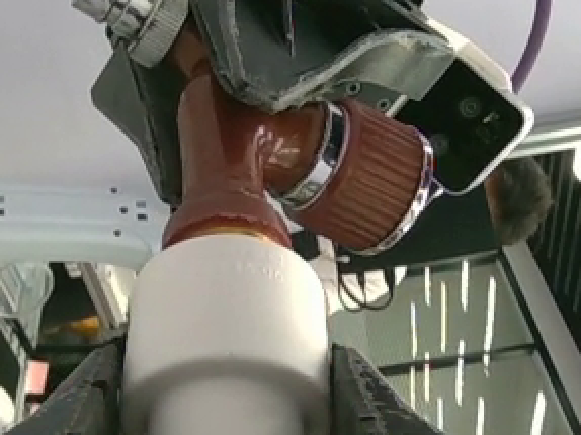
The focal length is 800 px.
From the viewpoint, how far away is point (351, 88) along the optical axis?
0.272 meters

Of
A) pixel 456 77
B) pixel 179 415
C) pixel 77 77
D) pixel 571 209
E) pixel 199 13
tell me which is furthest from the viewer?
pixel 571 209

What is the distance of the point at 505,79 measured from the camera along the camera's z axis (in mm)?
318

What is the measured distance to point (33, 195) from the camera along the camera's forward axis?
0.565 m

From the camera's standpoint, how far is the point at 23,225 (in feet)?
1.806

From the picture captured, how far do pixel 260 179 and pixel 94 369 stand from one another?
2.64 inches

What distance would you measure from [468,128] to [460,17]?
567mm

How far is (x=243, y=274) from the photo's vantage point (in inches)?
5.38

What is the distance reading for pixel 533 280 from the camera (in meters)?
4.704

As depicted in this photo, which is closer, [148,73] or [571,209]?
[148,73]

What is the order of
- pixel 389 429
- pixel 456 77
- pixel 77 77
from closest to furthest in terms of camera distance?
pixel 389 429
pixel 456 77
pixel 77 77

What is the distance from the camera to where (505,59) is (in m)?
0.879

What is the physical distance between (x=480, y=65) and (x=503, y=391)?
4.502m

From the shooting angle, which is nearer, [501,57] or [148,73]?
[148,73]

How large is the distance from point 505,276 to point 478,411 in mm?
817

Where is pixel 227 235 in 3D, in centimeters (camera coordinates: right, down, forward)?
(-1.2, 0.3, 14.6)

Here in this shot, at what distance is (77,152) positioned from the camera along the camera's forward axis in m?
0.896

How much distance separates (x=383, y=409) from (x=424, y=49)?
0.180 m

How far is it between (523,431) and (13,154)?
408.3 centimetres

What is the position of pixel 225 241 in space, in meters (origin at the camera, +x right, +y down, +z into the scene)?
(-0.012, 0.004, 0.143)

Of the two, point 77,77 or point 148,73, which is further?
point 77,77

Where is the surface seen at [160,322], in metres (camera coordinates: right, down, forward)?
(-0.022, 0.017, 0.130)

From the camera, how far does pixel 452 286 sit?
4.868 metres
